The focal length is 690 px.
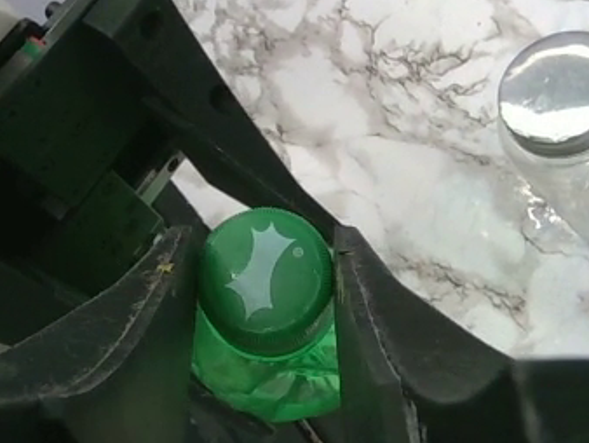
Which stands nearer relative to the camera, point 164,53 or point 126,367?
point 126,367

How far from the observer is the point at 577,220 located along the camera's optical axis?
0.335 meters

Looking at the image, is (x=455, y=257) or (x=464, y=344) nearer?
(x=464, y=344)

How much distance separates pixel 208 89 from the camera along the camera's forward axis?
199 millimetres

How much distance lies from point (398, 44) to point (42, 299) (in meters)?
0.389

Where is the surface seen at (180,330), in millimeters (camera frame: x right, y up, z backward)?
(-19, -18, -116)

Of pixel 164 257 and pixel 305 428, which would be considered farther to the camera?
pixel 305 428

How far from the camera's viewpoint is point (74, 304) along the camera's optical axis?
194 millimetres

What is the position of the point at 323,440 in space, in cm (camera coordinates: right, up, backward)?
(1.8, -13.7, -44.5)

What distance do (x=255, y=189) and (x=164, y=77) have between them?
4.9cm

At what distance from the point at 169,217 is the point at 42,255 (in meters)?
0.399

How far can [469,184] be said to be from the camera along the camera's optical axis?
43.5 centimetres

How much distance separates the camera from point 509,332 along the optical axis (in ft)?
1.276

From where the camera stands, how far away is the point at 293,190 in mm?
215

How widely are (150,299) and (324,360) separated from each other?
3.63 inches

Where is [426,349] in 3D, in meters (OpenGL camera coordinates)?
(0.016, -0.015, -0.083)

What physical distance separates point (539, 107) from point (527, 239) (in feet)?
0.460

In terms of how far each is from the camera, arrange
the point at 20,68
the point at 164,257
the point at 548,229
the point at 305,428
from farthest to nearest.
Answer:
the point at 305,428 → the point at 548,229 → the point at 20,68 → the point at 164,257

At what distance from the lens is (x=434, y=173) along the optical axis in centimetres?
45.3

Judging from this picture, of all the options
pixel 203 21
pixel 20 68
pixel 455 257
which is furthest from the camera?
pixel 203 21

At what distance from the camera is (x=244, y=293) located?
0.465 feet

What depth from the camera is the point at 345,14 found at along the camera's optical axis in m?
0.558

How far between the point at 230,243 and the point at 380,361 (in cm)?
6.9
